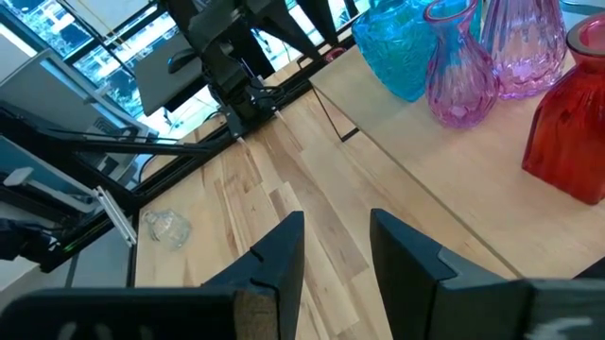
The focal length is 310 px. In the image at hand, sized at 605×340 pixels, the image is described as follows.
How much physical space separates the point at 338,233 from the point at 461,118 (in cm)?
24.7

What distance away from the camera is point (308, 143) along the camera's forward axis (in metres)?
0.615

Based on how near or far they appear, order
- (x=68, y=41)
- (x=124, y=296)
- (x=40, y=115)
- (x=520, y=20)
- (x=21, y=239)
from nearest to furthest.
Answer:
(x=124, y=296) → (x=520, y=20) → (x=21, y=239) → (x=40, y=115) → (x=68, y=41)

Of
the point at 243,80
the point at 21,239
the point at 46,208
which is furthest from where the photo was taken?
the point at 46,208

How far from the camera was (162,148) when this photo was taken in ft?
2.261

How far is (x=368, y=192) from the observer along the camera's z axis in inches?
18.75

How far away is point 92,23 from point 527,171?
11.407ft

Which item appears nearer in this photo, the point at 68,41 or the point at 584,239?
the point at 584,239

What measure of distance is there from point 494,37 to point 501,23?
0.037 feet

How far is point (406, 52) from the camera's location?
0.995ft

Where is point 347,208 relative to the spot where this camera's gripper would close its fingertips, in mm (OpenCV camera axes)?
(49, 40, 366)

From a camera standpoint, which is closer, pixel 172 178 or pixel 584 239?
pixel 584 239

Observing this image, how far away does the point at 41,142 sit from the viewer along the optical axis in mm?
581

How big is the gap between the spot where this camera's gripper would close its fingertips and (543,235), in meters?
0.179

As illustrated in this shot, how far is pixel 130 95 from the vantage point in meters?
3.064

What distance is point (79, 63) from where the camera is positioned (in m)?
2.956

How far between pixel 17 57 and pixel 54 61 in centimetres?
167.2

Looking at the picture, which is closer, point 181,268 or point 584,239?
point 584,239

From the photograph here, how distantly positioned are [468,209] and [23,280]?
3.508 metres

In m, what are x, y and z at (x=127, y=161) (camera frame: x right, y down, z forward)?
(-0.494, -0.026, 0.829)

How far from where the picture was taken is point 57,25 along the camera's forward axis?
9.147ft

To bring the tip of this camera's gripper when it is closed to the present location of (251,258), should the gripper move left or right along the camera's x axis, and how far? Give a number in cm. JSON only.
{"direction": "left", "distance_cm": 2.3}

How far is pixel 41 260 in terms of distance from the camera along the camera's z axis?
0.739 meters

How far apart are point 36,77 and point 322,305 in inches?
71.51

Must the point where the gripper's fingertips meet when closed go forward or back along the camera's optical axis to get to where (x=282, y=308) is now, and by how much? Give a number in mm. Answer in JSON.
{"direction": "back", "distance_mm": 47}

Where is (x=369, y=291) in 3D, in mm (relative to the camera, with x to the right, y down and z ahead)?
(75, 151, 383)

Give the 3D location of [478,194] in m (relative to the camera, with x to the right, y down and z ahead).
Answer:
(0.136, 0.019, 0.244)
